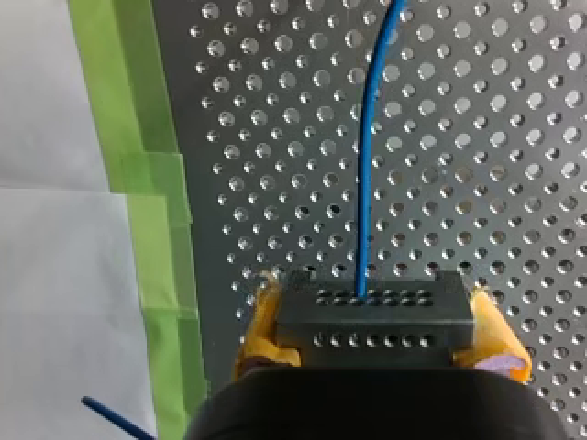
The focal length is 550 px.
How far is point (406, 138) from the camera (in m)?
0.323
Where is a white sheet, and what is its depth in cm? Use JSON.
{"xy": [39, 228], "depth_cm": 37.5}
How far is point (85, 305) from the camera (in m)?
0.392
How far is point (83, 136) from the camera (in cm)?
34.5
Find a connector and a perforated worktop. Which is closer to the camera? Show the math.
Connector: at (376, 312), depth: about 11.6 cm
Perforated worktop: at (571, 184), depth: about 32.1 cm
Comparison: 11.6 < 32.1
Answer: connector
